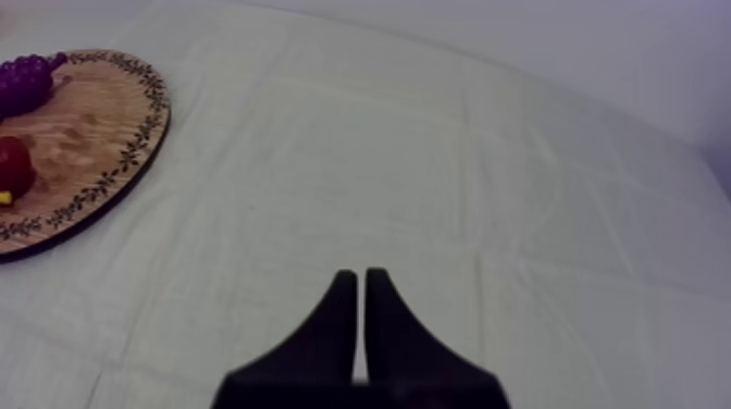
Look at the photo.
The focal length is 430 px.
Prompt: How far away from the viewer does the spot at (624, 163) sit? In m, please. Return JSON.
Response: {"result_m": 0.517}

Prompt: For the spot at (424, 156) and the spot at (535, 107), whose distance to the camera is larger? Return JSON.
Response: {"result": "spot at (535, 107)"}

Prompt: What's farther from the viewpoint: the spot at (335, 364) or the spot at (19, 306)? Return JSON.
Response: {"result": "spot at (19, 306)"}

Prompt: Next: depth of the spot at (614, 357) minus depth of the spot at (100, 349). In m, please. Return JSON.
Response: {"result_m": 0.079}

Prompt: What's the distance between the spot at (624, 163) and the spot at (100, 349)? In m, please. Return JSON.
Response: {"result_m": 0.624}

